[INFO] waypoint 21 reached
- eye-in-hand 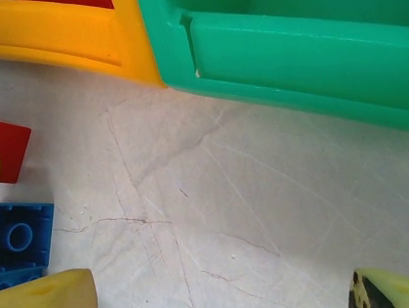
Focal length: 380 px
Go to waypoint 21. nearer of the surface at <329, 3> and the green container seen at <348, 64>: The green container seen at <348, 64>
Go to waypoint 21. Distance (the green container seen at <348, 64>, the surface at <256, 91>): 0.029 metres
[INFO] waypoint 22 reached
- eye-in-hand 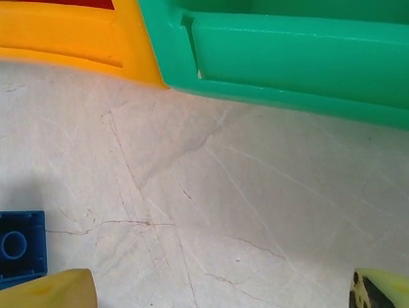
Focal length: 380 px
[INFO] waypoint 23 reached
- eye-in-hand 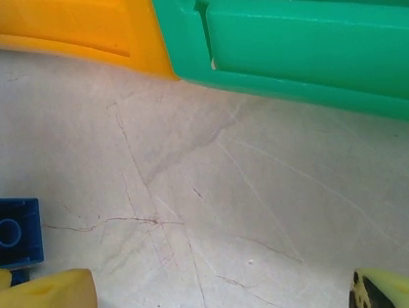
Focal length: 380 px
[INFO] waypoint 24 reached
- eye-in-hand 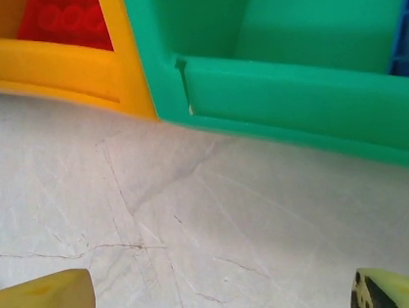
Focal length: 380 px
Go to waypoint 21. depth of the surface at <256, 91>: 0.116 metres
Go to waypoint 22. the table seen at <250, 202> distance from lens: 0.147 metres
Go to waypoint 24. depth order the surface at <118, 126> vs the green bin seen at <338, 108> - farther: The surface at <118, 126>
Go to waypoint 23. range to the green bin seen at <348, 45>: 0.088 metres
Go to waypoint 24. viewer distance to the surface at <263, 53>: 0.163 metres
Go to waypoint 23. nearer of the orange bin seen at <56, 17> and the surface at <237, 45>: The surface at <237, 45>
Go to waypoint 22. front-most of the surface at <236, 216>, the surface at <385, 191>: The surface at <385, 191>
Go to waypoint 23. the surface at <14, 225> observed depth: 0.181 metres
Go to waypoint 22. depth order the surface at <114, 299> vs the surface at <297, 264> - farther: The surface at <114, 299>
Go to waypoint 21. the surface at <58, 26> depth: 0.150 metres
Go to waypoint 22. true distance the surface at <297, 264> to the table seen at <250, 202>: 0.028 metres
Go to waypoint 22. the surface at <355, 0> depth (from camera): 0.133 metres
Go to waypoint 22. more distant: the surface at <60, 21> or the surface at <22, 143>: The surface at <22, 143>
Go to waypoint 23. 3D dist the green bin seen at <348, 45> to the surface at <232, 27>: 0.030 metres
